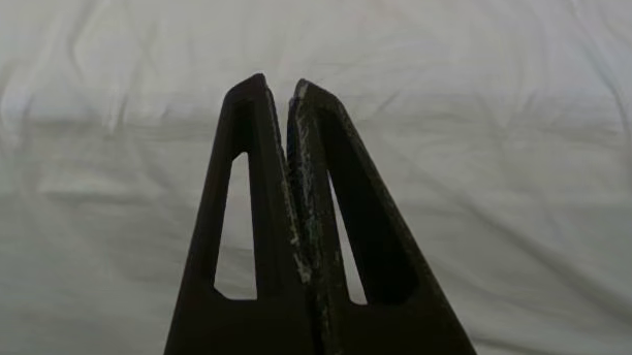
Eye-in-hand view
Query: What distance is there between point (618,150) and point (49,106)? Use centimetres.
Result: My estimate is 33.3 centimetres.
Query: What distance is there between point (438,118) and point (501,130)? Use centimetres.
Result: My estimate is 3.8 centimetres.
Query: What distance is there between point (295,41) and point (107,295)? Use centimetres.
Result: My estimate is 21.0 centimetres.
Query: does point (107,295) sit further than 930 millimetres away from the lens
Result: no
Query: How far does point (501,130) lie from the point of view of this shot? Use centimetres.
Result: Close to 40.1 centimetres.
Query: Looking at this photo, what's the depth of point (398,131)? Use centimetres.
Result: Roughly 39.5 centimetres from the viewpoint.
